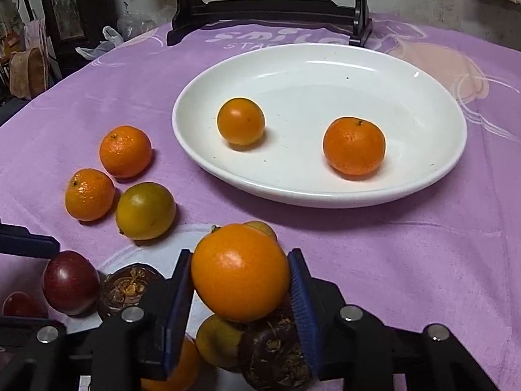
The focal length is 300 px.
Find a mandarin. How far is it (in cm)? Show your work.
Location: (353, 142)
Edge pixels: (354, 117), (354, 176)
Size in pixels = 176 − 117 = 59 px
Physical size ≈ 3.9 cm
Depth = focal length × physical size / size in pixels = 300 × 3.9 / 59 = 19.8 cm
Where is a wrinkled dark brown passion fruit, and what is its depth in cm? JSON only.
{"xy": [272, 365], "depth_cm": 10.6}
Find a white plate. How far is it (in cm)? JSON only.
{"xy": [305, 85], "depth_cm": 30.9}
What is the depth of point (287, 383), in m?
0.105
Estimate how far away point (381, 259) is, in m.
0.160
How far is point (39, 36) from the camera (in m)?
1.385
